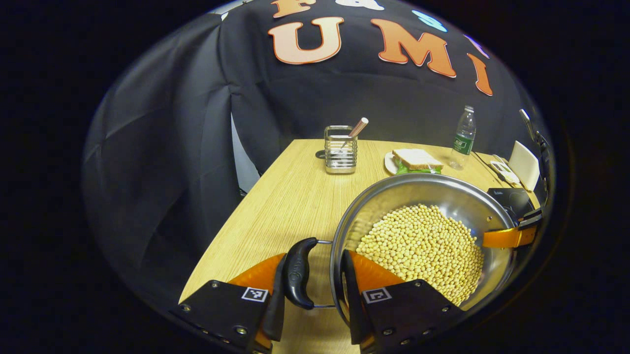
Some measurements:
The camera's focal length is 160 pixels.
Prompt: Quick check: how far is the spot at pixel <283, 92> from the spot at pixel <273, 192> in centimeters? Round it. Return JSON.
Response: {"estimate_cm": 53}

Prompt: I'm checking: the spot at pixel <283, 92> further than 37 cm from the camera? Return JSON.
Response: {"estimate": true}

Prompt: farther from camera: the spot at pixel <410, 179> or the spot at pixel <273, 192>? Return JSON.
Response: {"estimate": "spot at pixel <273, 192>"}

